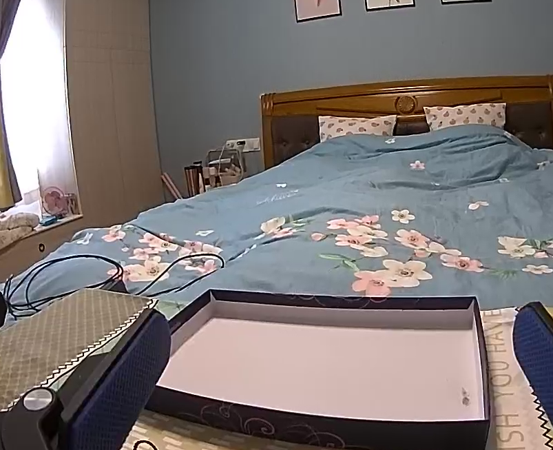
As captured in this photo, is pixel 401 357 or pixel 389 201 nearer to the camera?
pixel 401 357

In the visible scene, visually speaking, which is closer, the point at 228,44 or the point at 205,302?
the point at 205,302

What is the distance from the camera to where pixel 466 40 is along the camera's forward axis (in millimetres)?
2037

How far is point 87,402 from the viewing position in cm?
7.4

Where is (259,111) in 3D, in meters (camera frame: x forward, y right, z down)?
(2.694, -0.122, -0.735)

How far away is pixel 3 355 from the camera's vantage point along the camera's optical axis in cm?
40.6

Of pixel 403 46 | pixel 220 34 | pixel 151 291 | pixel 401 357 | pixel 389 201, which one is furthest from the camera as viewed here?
pixel 220 34

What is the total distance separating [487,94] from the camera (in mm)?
1988

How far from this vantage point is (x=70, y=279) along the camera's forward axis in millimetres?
911

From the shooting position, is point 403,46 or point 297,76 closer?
point 403,46

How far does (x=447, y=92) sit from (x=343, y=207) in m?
1.443

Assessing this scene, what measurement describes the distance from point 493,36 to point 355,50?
825mm

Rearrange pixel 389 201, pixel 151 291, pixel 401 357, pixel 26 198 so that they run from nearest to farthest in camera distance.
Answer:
pixel 401 357 → pixel 151 291 → pixel 389 201 → pixel 26 198

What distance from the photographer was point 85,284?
2.885ft

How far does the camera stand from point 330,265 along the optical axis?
0.720 m

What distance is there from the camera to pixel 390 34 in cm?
221.1

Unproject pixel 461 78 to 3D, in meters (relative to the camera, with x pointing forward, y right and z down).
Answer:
(2.054, 0.999, -0.797)

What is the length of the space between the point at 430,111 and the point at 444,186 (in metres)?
0.834

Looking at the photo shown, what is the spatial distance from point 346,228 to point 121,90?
238.4 cm

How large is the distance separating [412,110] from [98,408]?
92.14 inches

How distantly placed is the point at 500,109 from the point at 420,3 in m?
0.792

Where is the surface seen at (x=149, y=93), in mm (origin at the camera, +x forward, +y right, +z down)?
(2983, -976, -962)

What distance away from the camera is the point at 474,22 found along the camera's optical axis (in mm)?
1987
